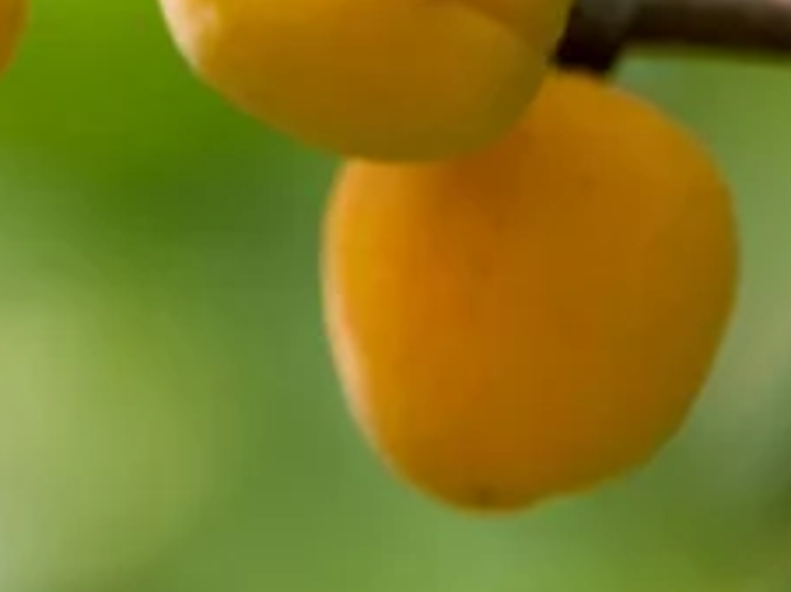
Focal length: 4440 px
Question: What's the depth to the ripe apricot at (530, 299) in inches? Spell it out.
Answer: Eighteen inches

Question: Can you tell how far the apricot cluster is from the camera in inches? Spell it out.
Answer: Seventeen inches

Question: what depth is pixel (446, 229) at
Report lengths in inches. Spell it out.
Answer: Eighteen inches

Question: How far does pixel (579, 415) lie from the point of view of this shot in inches? Spell it out.
Answer: Eighteen inches

Question: Compute the norm of the vector from the ripe apricot at (530, 299) to the apricot cluster at (442, 120). Report lengths in inches. Spell it out.
Answer: Two inches

Question: Estimate the distance from the camera to pixel (460, 369). Report lengths in inches. Spell it out.
Answer: Nineteen inches

Question: What's the camera's distance to pixel (432, 292) in inches? Spell it out.
Answer: Eighteen inches

